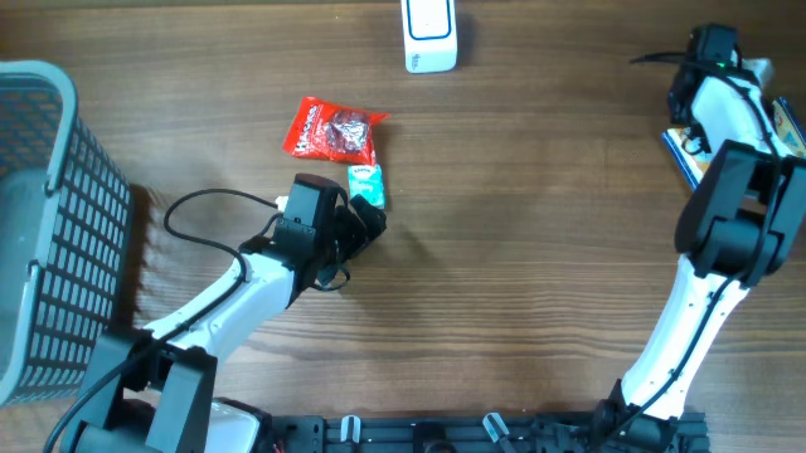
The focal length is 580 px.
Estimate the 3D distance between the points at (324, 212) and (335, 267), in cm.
13.3
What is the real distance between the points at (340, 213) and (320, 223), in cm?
9.7
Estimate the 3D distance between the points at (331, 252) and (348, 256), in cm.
5.1
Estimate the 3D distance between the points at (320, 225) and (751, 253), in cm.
46.9
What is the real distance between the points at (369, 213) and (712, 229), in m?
0.423
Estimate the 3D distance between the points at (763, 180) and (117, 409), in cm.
64.2
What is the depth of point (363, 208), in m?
0.806
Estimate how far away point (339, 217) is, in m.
0.799
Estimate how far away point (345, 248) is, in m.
0.789
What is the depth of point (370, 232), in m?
0.806
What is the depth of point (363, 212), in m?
0.807
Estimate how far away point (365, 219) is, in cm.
80.7
